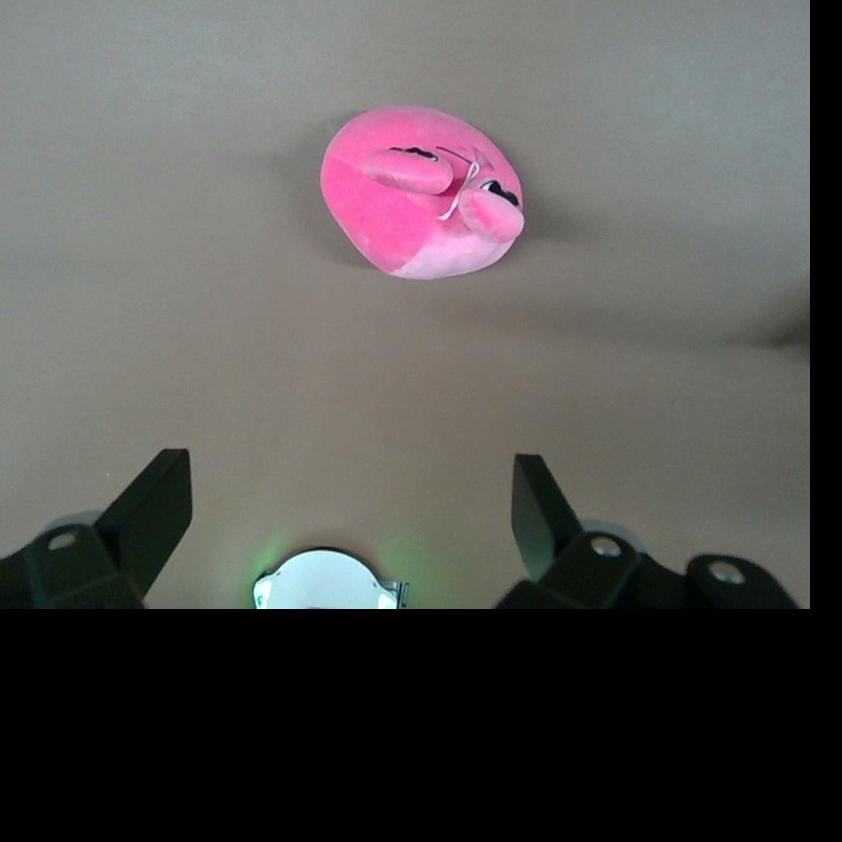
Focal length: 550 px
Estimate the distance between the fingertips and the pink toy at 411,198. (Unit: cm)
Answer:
Looks like 28.4cm.
